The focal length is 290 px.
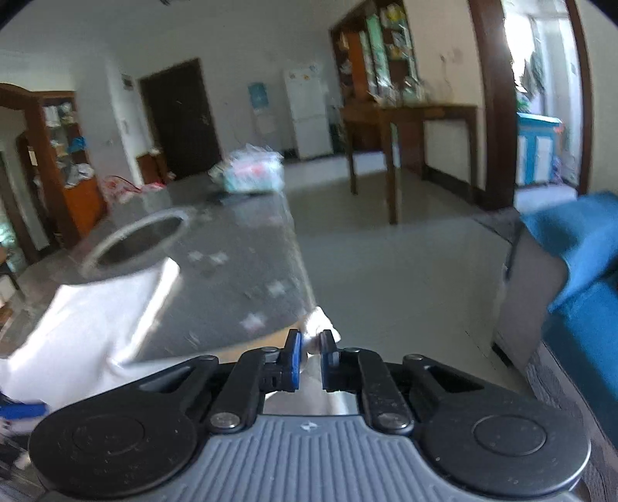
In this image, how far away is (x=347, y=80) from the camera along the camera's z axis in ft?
12.059

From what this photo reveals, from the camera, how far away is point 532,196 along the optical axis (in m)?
1.896

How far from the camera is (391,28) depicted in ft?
6.943

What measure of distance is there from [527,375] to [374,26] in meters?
4.089

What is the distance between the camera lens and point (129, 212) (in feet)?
2.817

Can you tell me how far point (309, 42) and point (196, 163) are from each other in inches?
105.04

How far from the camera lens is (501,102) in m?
1.359

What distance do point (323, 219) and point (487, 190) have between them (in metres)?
1.258

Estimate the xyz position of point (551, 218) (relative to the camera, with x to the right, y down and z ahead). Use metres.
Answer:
(0.663, -0.133, 0.566)

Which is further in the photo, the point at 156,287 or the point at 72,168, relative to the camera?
the point at 72,168

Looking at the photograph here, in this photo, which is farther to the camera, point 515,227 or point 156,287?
point 515,227

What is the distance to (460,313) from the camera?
1102 millimetres

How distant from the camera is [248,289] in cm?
33.3

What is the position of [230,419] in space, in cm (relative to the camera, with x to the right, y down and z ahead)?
(-1.7, 3.4, 5.6)

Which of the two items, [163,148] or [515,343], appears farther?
[163,148]

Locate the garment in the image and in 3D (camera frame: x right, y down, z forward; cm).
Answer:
(89, 331), at (-29.7, 8.8, 29.9)

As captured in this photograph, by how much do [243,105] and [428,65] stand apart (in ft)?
9.736

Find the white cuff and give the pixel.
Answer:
[317, 324]

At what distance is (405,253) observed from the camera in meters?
1.558
